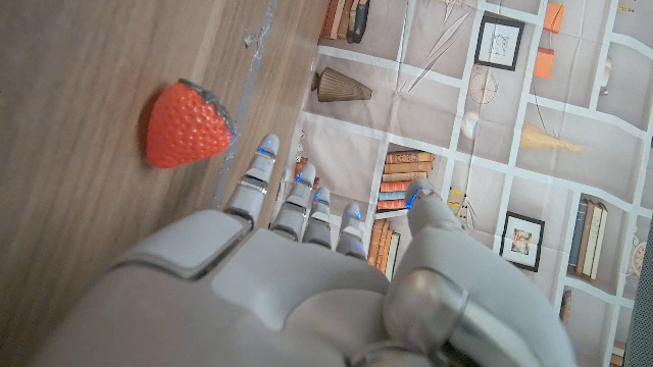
**At what distance from the camera does the spot at pixel (544, 284) appear (mm)?**
519 mm

**Is it more than 300 mm from the camera to the spot at pixel (394, 211)?**
Yes

**Determine whether the spot at pixel (534, 72) or the spot at pixel (161, 130) is closer to the camera.**
The spot at pixel (161, 130)

**What distance is the spot at pixel (104, 72) from the camera at (mm)?**
99 mm

